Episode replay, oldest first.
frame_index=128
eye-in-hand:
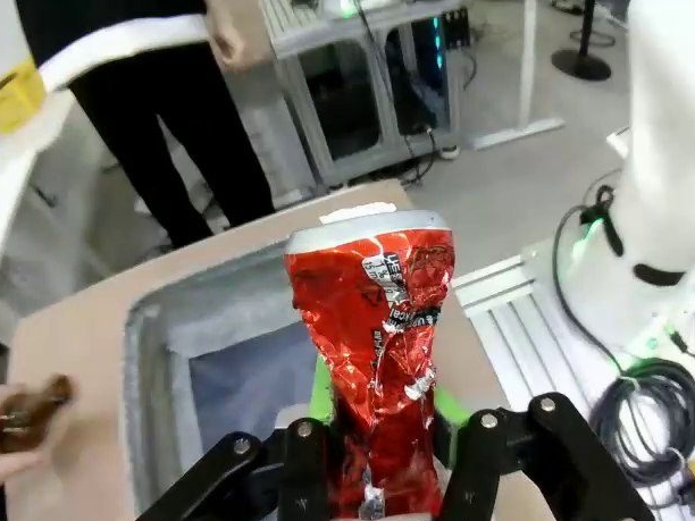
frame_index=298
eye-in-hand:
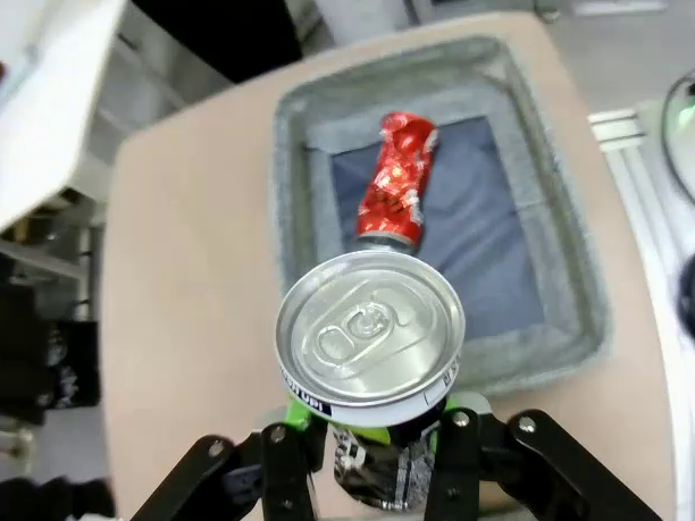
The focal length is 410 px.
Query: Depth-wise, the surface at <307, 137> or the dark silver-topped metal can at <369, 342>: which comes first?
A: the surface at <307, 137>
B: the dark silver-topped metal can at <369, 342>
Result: B: the dark silver-topped metal can at <369, 342>
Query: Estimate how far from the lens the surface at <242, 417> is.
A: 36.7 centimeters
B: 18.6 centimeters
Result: A: 36.7 centimeters
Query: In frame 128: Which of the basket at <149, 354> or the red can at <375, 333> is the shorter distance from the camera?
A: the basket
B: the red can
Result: B: the red can
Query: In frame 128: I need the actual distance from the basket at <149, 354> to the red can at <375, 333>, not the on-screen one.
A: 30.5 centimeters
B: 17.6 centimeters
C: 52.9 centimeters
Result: A: 30.5 centimeters
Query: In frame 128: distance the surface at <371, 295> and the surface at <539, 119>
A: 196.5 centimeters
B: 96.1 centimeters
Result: A: 196.5 centimeters
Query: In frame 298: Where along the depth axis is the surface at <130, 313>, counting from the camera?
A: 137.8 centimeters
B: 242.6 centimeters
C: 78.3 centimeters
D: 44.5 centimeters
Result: D: 44.5 centimeters
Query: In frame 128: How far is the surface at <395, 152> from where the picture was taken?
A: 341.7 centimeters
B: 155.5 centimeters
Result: B: 155.5 centimeters
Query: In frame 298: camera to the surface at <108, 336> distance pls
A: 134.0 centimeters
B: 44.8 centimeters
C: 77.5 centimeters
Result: B: 44.8 centimeters
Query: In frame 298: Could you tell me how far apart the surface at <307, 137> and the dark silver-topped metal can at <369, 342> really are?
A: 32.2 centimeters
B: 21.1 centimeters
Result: A: 32.2 centimeters
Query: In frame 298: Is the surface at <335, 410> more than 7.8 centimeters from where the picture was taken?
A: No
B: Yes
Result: B: Yes
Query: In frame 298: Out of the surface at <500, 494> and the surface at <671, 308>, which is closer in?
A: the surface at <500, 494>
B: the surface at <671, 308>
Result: A: the surface at <500, 494>
